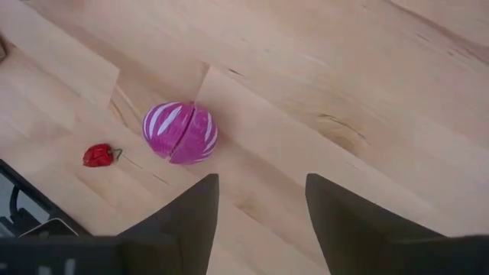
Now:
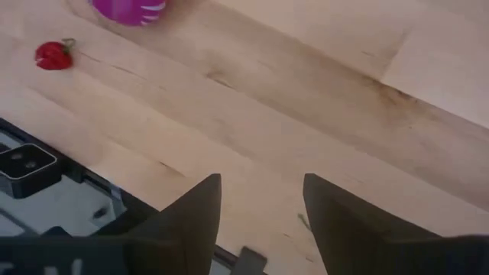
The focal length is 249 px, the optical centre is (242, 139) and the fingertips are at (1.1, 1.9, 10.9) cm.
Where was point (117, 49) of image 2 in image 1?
[159, 163]
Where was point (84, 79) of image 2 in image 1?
[123, 177]
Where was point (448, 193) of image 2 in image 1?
out of view
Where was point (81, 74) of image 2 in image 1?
[121, 172]
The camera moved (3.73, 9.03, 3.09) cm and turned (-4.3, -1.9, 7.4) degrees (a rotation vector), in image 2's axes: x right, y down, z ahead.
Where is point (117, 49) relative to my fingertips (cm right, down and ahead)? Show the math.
In image 1: (159, 163)
Lens distortion: small
With the camera's turn undone = (159, 163) rotated by (4.3, 1.9, -7.4) degrees = (171, 154)
Disparity in y = 154 - 49 = 105 px
Pixels from centre = 154 - 139 = 15 px
Depth = (focal length * move down - pixels from centre * move ahead) / disparity = (249 * 9.03 - 15 * 3.09) / 105 = (2248.47 - 46.35) / 105 = 2202.12 / 105 = 21.0 cm
Right of the camera: about -10.7 cm
Down from the camera: about -7.7 cm
From the fingertips = (right, down, depth) - fingertips = (-10.7, -7.7, 21.0) - (1.1, 1.9, 10.9) = (-11.8, -9.6, 10.1) cm
Would closing now pinch that exact spot? no
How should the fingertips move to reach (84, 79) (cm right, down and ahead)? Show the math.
In image 1: (123, 177)
Lens distortion: small
With the camera's turn undone = (123, 177) rotated by (4.3, 1.9, -7.4) degrees = (139, 172)
Disparity in y = 172 - 79 = 93 px
Pixels from centre = 172 - 139 = 33 px
Depth = (focal length * move down - pixels from centre * move ahead) / disparity = (249 * 9.03 - 33 * 3.09) / 93 = (2248.47 - 101.97) / 93 = 2146.5 / 93 = 23.1 cm
Right of the camera: about -14.9 cm
Down from the camera: about -5.6 cm
From the fingertips = (right, down, depth) - fingertips = (-14.9, -5.6, 23.1) - (1.1, 1.9, 10.9) = (-16.0, -7.5, 12.2) cm
Would closing now pinch that exact spot? no
